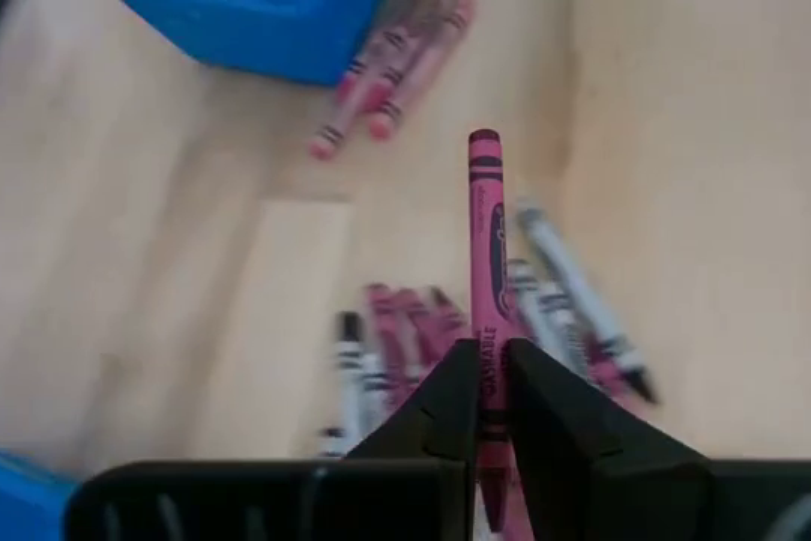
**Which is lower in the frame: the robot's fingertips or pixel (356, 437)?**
Pixel (356, 437).

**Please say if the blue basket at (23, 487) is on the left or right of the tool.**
Left.

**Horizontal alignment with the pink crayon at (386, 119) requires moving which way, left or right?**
Left.

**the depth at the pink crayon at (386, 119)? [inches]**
8.8 inches.

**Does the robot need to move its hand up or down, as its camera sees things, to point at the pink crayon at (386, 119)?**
Up.

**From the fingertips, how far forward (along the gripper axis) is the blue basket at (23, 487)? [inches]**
1.5 inches.

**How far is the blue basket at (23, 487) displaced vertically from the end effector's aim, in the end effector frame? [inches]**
Down: 3.0 inches.

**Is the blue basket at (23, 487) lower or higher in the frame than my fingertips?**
Lower.

